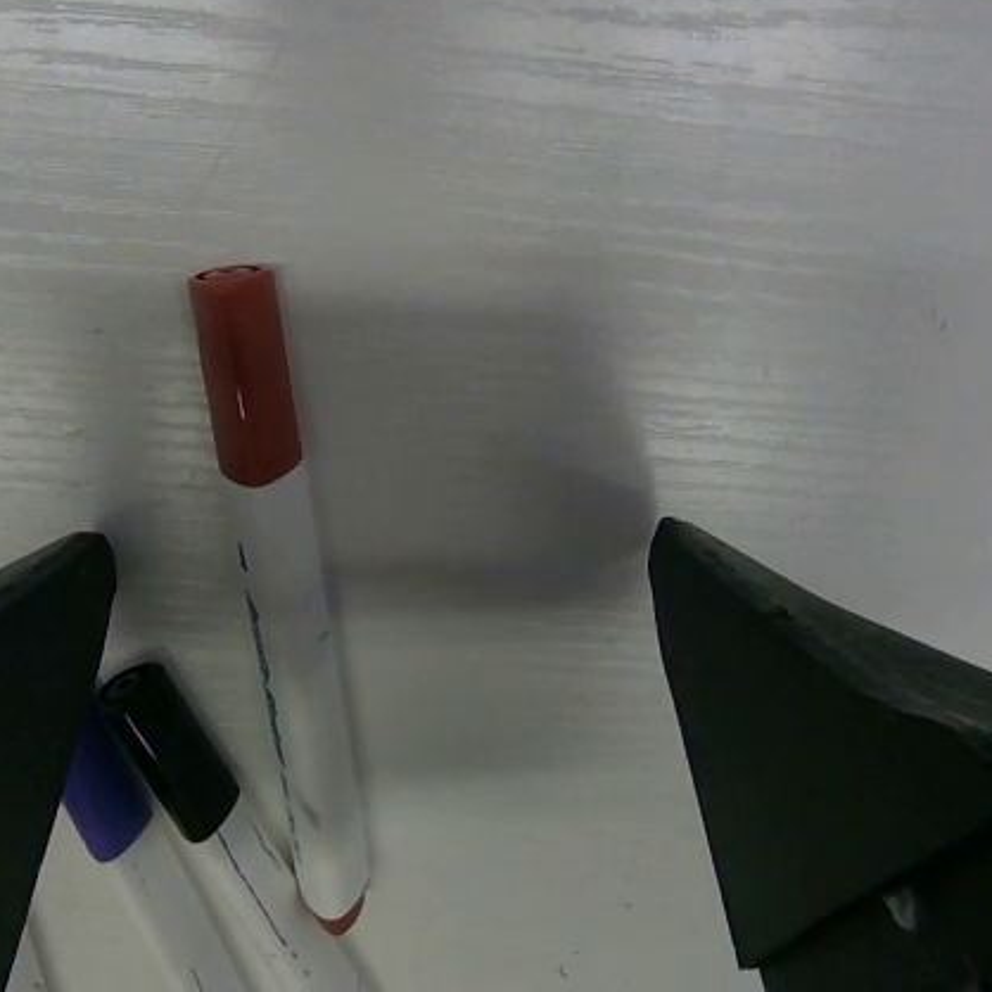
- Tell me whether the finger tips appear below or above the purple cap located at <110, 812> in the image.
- above
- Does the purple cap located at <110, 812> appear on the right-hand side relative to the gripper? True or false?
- false
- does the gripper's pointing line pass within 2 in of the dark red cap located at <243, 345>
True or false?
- true
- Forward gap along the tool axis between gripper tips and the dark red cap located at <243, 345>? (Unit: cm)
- 1.3 cm
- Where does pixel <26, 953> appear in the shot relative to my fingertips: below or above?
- below
